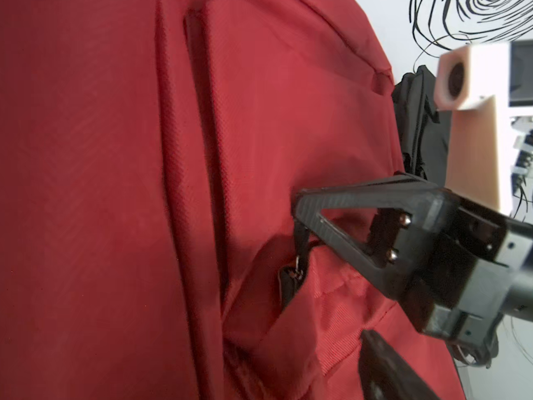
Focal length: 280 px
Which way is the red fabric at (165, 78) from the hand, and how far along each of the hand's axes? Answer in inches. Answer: 1.6 to the left, then 2.9 up, then 2.1 forward
